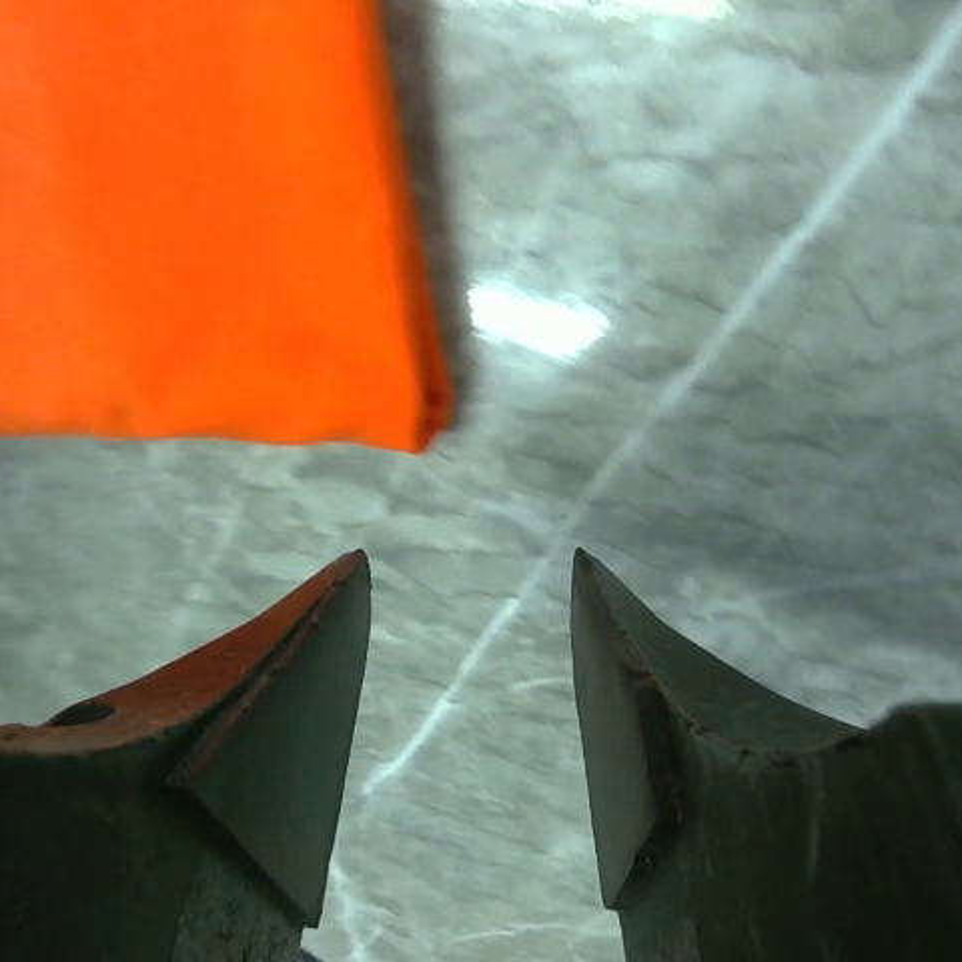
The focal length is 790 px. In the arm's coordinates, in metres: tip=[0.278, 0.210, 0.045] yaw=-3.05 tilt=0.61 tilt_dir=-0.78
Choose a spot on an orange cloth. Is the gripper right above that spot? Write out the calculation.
Orange cloth: at (125, 219)
Going straight down, the gripper lands at: (534, 503)
Gap right in the picture ≈ -0.091 m
Gap up in the picture ≈ 0.060 m
Picture right, in the arm's axes = (cos(yaw), sin(yaw)) = (cos(-3.05), sin(-3.05)) = (-0.996, -0.091)
Picture up, in the arm's axes = (-sin(yaw), cos(yaw)) = (0.091, -0.996)
Move = gap right × picture right + gap up × picture up = -0.091 × (-0.996, -0.091) + 0.060 × (0.091, -0.996) = (0.096, -0.051) m
New position = tip + move = (0.278, 0.210) + (0.096, -0.051) = (0.374, 0.159) m
Length of the move = √(0.096² + (-0.051)²) = 0.109 m
Lined up (within 0.02 m)? 0.109 ≥ 0.02, so no
